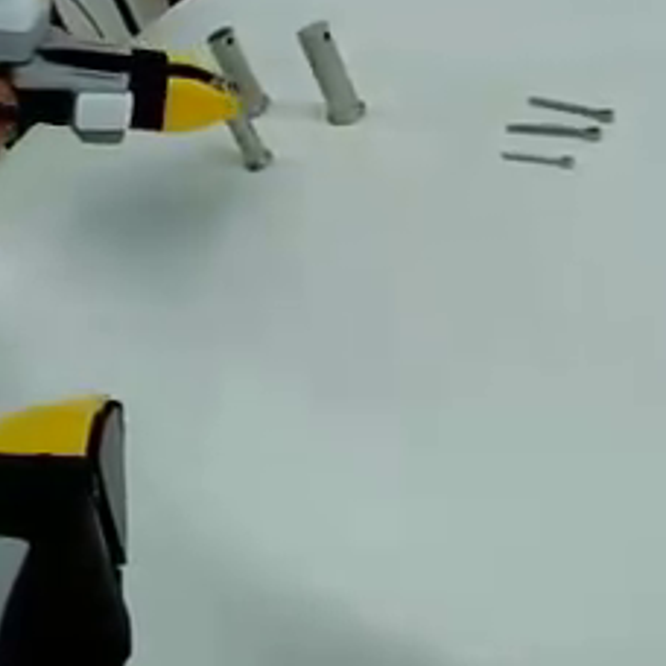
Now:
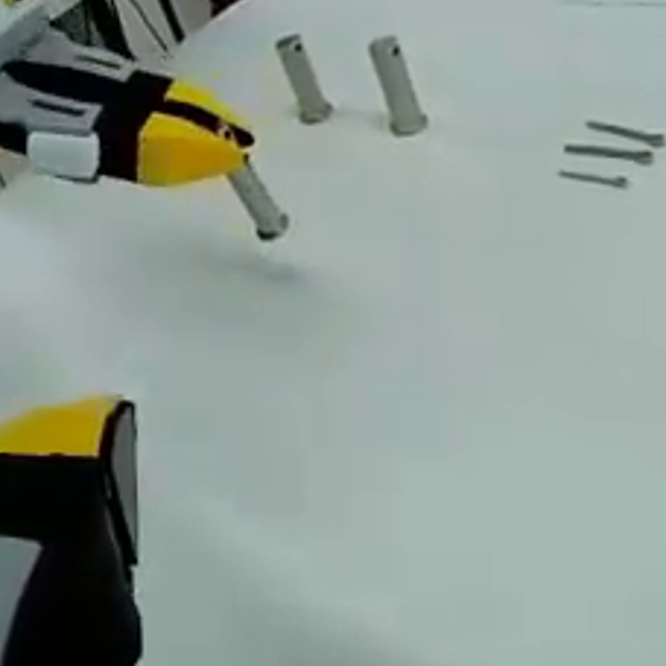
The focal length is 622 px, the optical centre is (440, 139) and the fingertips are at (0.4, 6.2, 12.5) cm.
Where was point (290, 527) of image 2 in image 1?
[282, 514]
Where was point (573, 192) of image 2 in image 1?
[520, 174]
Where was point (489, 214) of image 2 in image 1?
[431, 202]
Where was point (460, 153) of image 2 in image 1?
[402, 139]
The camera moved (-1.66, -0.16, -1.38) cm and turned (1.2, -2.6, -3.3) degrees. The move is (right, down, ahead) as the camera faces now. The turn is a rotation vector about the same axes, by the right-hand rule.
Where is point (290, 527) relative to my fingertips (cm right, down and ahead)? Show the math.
Same point in image 1: (282, 514)
Lens distortion: too large to triangulate
Estimated depth ≈ 20.3 cm
Right of the camera ≈ -5.8 cm
Down from the camera ≈ 15.1 cm
From the fingertips = (right, down, depth) - fingertips = (-5.8, 15.1, 20.3) - (0.4, 6.2, 12.5) = (-6.2, 8.9, 7.8) cm
Between the fingers? no
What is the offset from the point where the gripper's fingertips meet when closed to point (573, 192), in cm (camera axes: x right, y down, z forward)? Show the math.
Same point in image 1: (520, 174)
Lens distortion: too large to triangulate
Estimated depth ≈ 32.5 cm
Right of the camera ≈ 7.1 cm
Down from the camera ≈ 2.8 cm
From the fingertips = (right, down, depth) - fingertips = (7.1, 2.8, 32.5) - (0.4, 6.2, 12.5) = (6.7, -3.4, 20.0) cm
Between the fingers? no
